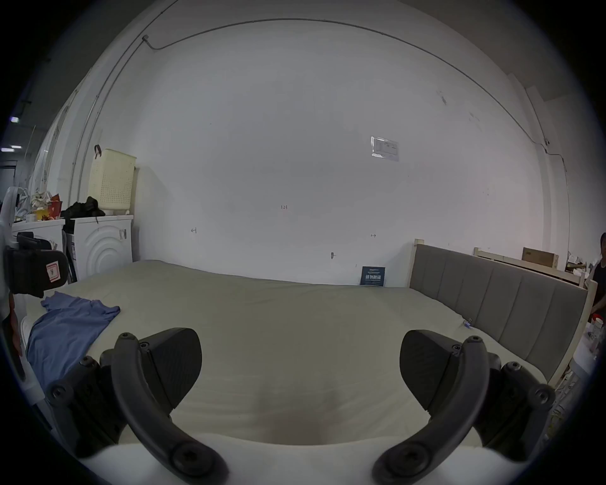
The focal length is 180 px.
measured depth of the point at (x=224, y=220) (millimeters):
1116
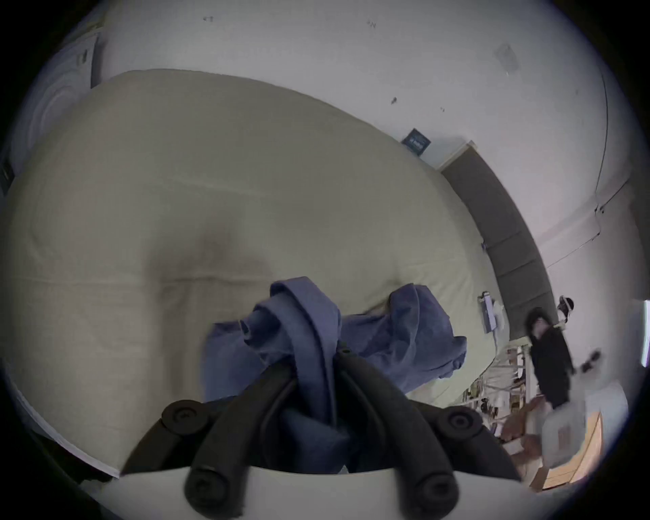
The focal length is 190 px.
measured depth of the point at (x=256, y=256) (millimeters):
222
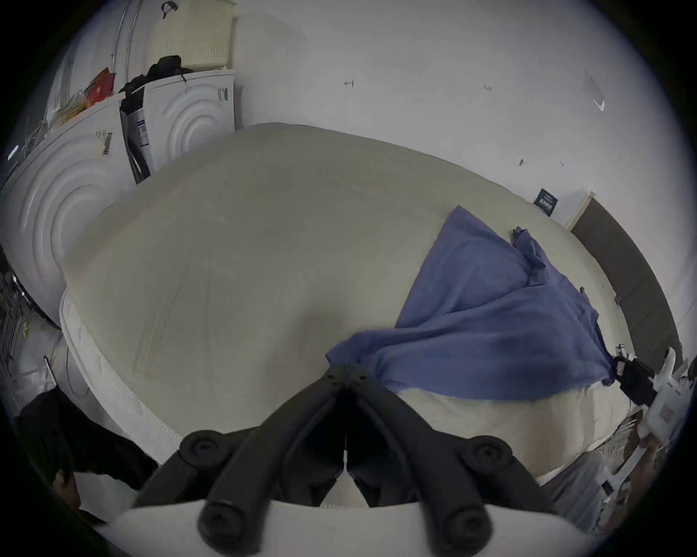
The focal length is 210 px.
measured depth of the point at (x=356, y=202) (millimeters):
360
